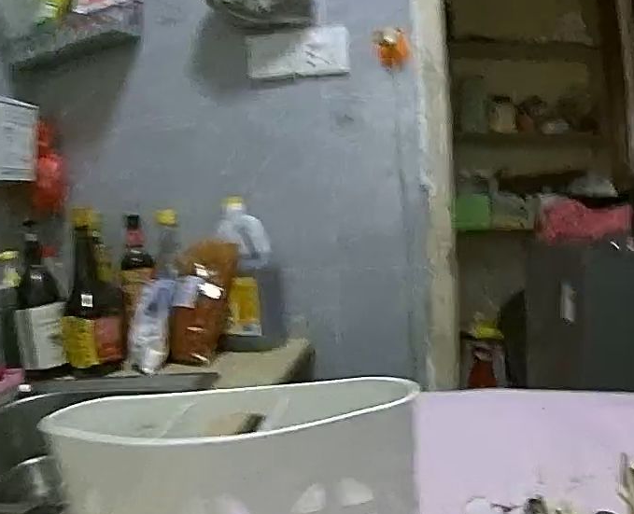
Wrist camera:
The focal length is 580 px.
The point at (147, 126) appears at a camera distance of 101.6 cm.
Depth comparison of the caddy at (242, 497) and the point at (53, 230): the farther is the point at (53, 230).
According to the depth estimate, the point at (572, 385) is 132.5 cm from the camera.
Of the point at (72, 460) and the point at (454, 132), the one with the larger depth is the point at (454, 132).
